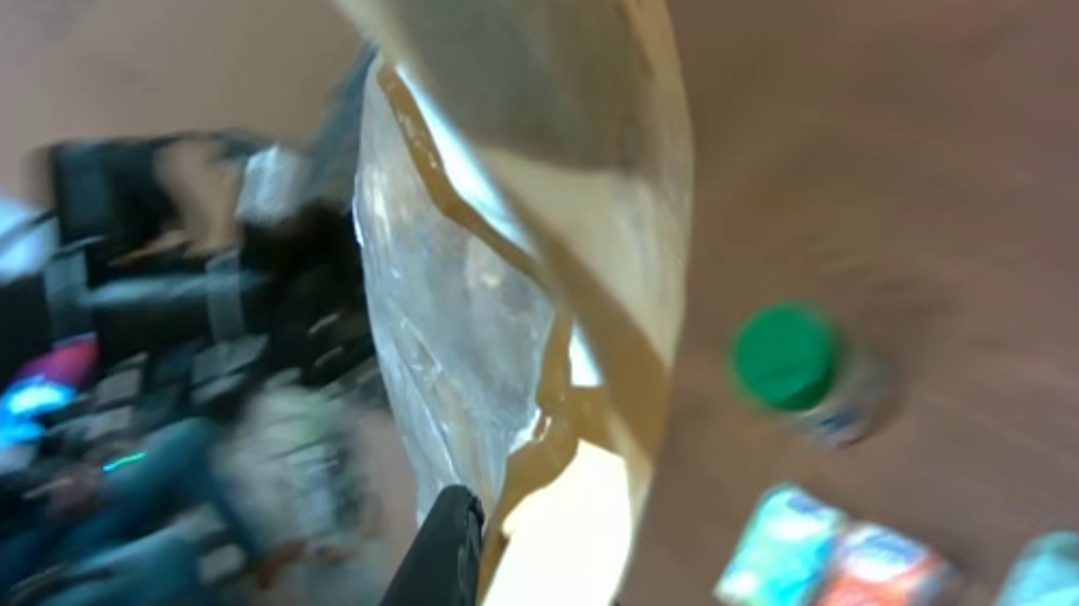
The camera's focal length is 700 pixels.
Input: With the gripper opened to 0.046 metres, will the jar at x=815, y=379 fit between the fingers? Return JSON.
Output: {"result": false}
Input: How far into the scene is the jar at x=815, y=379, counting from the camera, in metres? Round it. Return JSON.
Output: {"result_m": 0.40}
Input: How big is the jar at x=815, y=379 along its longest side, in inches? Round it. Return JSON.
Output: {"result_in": 4}
